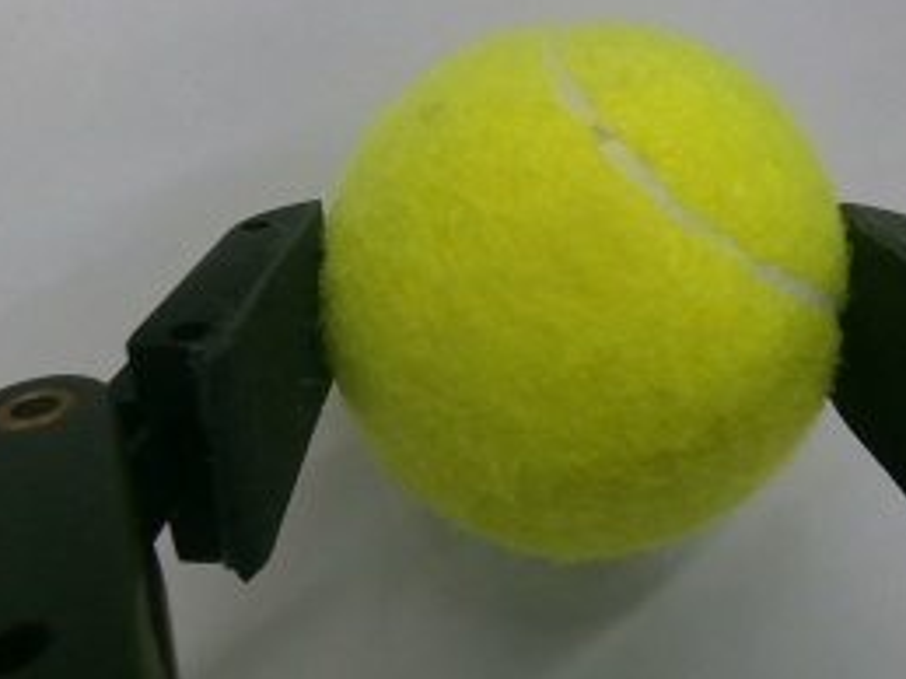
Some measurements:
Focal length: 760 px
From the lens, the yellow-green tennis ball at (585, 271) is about 8.1 centimeters away.
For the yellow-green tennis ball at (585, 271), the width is 6.4 centimeters.
